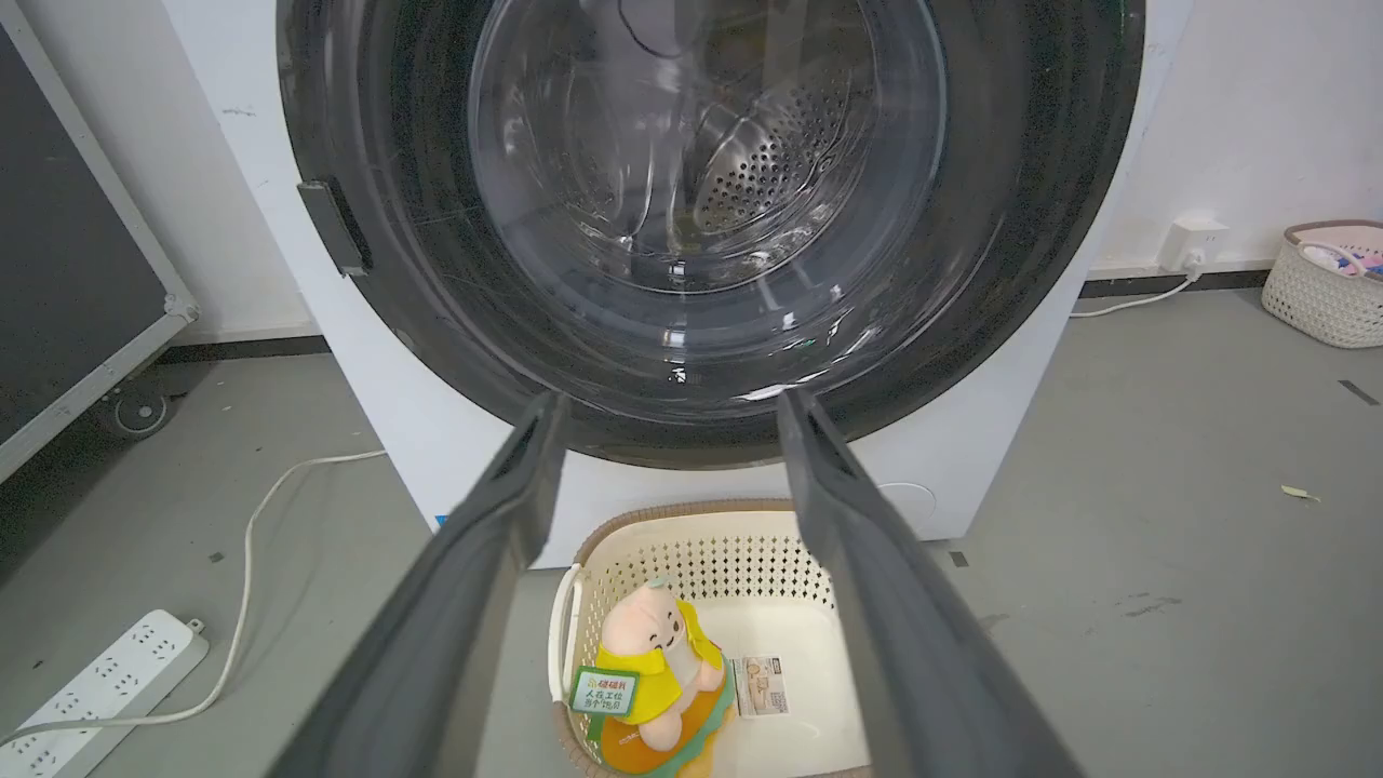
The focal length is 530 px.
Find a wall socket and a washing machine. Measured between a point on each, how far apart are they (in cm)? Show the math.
Wall socket: at (1197, 233), depth ≈ 92.5 cm
Washing machine: at (655, 206), depth ≈ 41.1 cm
Offset across the image ≈ 98.9 cm
Depth offset = 92.5 - 41.1 = 51.4 cm
Distance = sqrt(offset across the image^2 + depth offset^2) = sqrt(98.9^2 + 51.4^2) = 111.5 cm
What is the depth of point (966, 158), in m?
0.323
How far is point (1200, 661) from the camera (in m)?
0.515
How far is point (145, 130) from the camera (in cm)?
78.9
